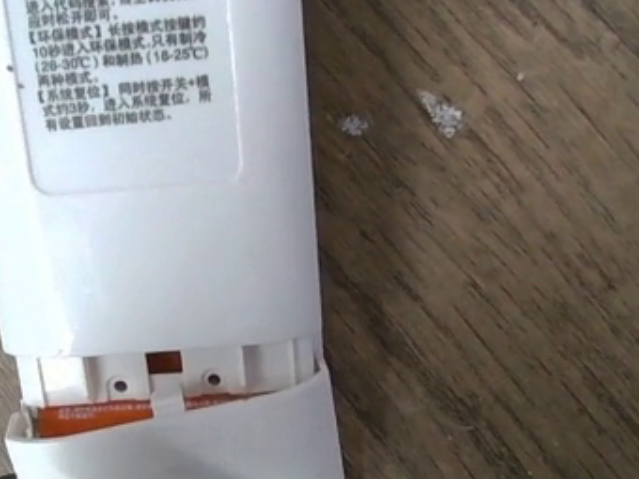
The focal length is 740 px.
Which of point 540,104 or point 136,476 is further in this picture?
point 540,104

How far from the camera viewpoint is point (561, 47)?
139 millimetres

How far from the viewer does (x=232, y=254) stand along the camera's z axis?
113 mm

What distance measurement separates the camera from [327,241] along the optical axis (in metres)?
0.142

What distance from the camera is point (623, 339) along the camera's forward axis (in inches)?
5.27

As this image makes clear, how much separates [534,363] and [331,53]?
0.070 m

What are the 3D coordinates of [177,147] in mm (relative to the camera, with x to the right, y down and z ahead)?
(-21, -14, 109)

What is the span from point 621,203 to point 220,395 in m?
0.079

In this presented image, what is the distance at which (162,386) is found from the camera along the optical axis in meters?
0.118

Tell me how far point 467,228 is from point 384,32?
0.041 meters

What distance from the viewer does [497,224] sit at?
5.44 inches

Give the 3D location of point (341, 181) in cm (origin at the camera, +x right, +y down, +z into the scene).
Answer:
(0.4, -1.1, 14.3)

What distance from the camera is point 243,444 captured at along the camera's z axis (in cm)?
11.7

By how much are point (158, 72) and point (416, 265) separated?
2.39 inches

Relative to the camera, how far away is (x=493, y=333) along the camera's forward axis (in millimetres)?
137

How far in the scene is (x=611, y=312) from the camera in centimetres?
13.4

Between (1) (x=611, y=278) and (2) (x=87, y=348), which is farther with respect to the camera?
(1) (x=611, y=278)

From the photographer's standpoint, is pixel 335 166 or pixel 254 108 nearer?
pixel 254 108

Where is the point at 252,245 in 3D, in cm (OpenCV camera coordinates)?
(-1.0, 0.1, 11.3)

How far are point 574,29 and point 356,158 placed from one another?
0.151 ft

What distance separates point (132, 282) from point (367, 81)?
62mm
